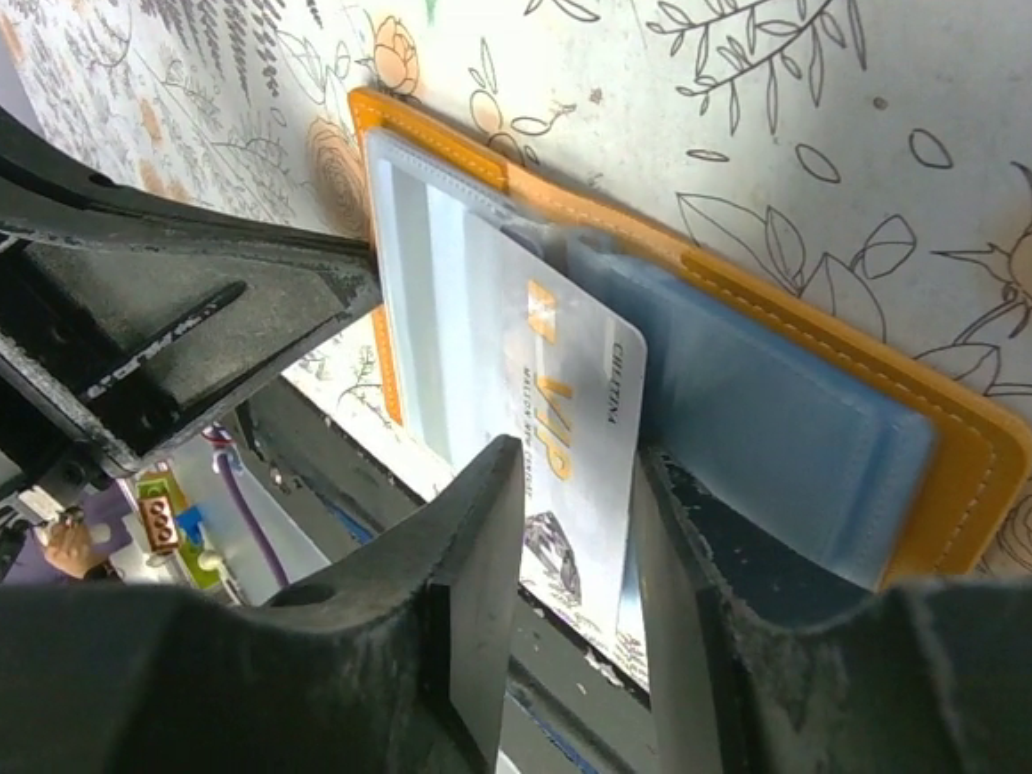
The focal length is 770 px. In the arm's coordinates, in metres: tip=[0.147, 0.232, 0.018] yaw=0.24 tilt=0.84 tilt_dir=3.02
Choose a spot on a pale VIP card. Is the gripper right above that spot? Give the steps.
Pale VIP card: pixel (566, 354)
Going straight down, the gripper lands at: (594, 439)
Offset right in the picture ≈ -0.008 m
Offset up in the picture ≈ 0.016 m
Picture right, in the arm's axes = (cos(yaw), sin(yaw)) = (cos(0.24), sin(0.24)) = (0.971, 0.238)
Picture up, in the arm's axes = (-sin(yaw), cos(yaw)) = (-0.238, 0.971)
Move = offset right × picture right + offset up × picture up = -0.008 × (0.971, 0.238) + 0.016 × (-0.238, 0.971) = (-0.012, 0.014) m
New position = tip + move = (0.147, 0.232) + (-0.012, 0.014) = (0.135, 0.246) m
Length of the move = √((-0.012)² + 0.014²) = 0.018 m
Lined up (within 0.02 m)? 0.018 < 0.02, so yes
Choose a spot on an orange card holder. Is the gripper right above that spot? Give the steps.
Orange card holder: pixel (986, 440)
Going straight down, the gripper lands at: (594, 439)
Offset right in the picture ≈ 0.064 m
Offset up in the picture ≈ 0.034 m
Picture right, in the arm's axes = (cos(yaw), sin(yaw)) = (cos(0.24), sin(0.24)) = (0.971, 0.238)
Picture up, in the arm's axes = (-sin(yaw), cos(yaw)) = (-0.238, 0.971)
Move = offset right × picture right + offset up × picture up = 0.064 × (0.971, 0.238) + 0.034 × (-0.238, 0.971) = (0.054, 0.048) m
New position = tip + move = (0.147, 0.232) + (0.054, 0.048) = (0.201, 0.280) m
Length of the move = √(0.054² + 0.048²) = 0.072 m
Lined up (within 0.02 m)? 0.072 ≥ 0.02, so no
